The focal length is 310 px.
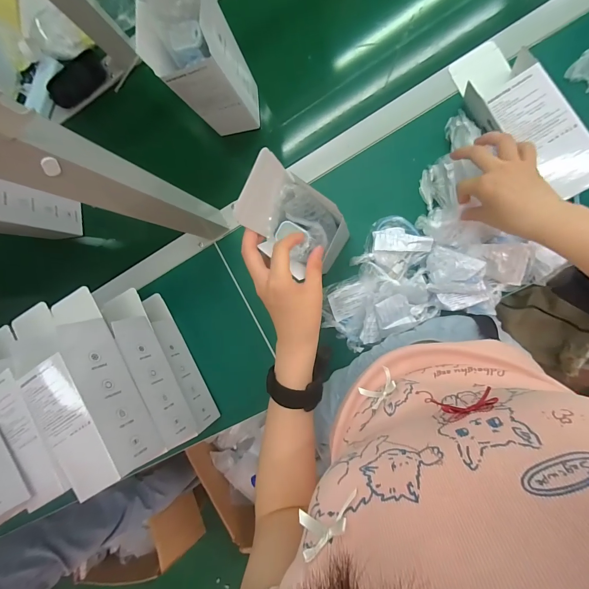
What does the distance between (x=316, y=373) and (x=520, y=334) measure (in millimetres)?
921

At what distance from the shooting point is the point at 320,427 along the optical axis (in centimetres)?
42.7

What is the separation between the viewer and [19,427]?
1.207 ft

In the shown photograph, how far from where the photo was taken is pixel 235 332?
635mm

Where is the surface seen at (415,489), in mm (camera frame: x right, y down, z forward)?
(69, 111, 176)

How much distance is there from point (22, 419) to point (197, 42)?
0.491 m

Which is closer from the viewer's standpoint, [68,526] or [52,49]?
[52,49]

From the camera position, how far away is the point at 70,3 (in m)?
0.434

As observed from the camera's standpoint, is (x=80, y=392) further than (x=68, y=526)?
No

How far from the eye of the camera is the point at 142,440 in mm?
385

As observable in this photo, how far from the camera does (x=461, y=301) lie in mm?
432

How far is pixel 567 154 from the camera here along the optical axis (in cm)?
36.7

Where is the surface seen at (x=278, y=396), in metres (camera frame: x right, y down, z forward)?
(-0.017, 0.109, 0.332)

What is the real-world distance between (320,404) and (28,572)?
2.662 feet

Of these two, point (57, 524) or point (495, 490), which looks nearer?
point (495, 490)

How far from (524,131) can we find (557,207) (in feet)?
0.420

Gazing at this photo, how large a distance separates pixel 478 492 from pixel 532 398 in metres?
0.071

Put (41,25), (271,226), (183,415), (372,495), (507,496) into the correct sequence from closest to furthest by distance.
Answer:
1. (507,496)
2. (372,495)
3. (271,226)
4. (183,415)
5. (41,25)

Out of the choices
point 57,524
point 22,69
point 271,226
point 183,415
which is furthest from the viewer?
point 57,524

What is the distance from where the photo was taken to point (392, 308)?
45.7 cm

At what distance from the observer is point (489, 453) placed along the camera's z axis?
0.172m

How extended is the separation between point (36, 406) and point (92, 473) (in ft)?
0.343

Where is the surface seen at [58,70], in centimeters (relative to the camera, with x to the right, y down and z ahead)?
(-43.8, -41.5, 57.3)
